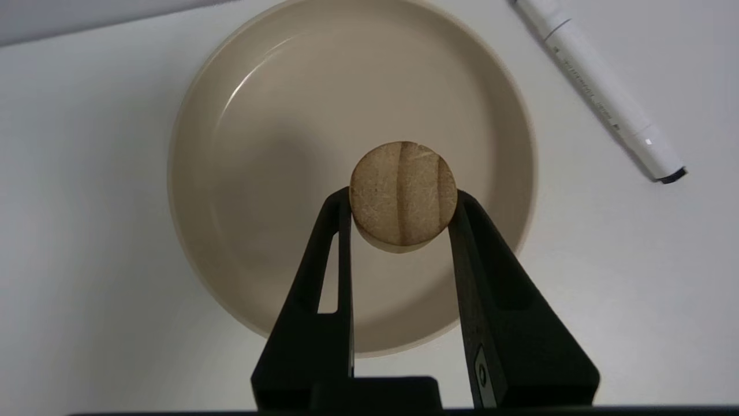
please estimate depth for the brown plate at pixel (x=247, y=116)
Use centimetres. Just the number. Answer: 24.5
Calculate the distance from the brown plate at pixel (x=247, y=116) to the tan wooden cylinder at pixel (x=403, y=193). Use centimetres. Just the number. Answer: 17.3
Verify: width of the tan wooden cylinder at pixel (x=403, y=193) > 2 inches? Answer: No.
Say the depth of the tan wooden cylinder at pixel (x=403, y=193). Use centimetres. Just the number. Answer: 10.7
